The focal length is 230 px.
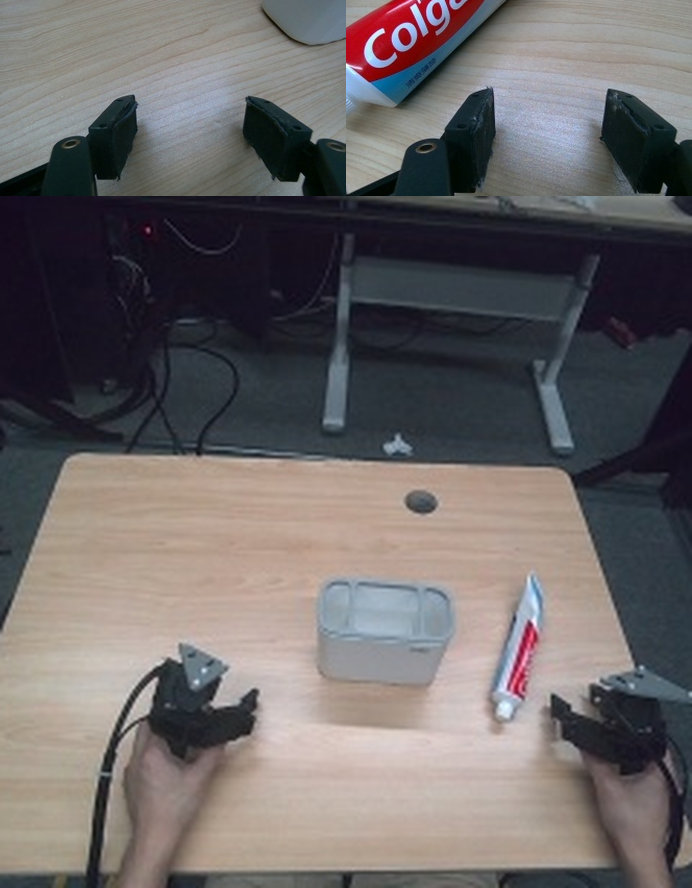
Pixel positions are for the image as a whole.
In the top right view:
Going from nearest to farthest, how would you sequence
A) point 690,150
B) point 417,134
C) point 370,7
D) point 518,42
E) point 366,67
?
point 690,150 → point 366,67 → point 417,134 → point 518,42 → point 370,7

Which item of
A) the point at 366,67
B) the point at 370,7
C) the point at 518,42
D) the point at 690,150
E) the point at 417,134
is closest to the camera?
the point at 690,150

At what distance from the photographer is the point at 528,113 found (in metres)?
0.11

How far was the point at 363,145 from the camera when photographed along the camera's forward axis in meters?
0.11

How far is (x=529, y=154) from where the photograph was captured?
103 mm

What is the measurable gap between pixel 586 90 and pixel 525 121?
0.120 ft

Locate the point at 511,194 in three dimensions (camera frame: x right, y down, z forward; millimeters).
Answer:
(-3, 41, 95)

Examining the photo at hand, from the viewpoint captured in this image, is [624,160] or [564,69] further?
[564,69]

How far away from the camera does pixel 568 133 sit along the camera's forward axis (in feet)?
0.35

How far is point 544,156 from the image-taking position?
102 mm

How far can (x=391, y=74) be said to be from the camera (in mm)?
96

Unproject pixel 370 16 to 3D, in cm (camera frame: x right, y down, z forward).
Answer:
(-6.1, -3.4, 9.6)

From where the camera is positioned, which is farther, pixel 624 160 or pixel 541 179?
pixel 541 179

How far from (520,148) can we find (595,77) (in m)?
0.06

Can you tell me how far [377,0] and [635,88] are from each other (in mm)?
178

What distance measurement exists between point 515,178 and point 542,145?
19 millimetres

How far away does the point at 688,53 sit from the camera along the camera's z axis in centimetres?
12.8

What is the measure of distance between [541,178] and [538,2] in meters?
0.12

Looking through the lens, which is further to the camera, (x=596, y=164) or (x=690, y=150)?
(x=596, y=164)

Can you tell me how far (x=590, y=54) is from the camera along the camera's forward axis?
5.13 inches

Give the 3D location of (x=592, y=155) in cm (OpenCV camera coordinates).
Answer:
(3.4, 2.6, 10.2)

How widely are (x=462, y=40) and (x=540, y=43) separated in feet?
0.15

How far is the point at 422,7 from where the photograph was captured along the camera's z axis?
0.322 feet
